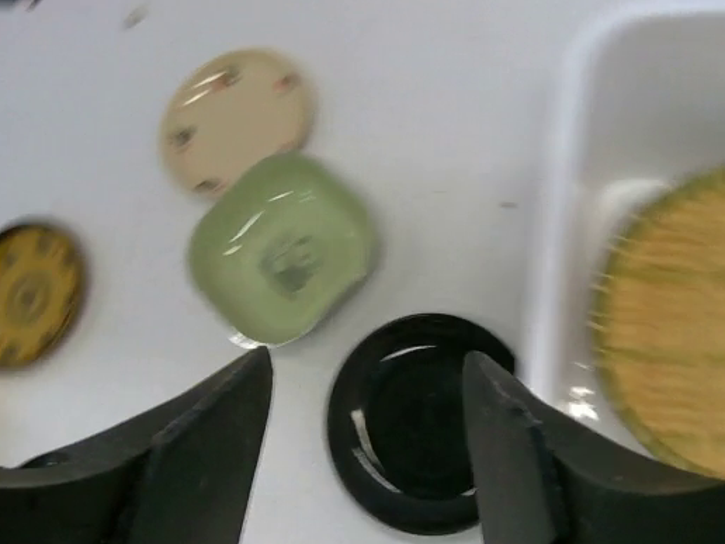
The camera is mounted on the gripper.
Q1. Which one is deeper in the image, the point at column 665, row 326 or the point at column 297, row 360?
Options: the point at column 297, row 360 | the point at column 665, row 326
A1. the point at column 297, row 360

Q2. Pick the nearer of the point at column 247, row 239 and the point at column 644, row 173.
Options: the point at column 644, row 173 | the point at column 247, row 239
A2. the point at column 644, row 173

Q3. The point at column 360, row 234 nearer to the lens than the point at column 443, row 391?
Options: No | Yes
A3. No

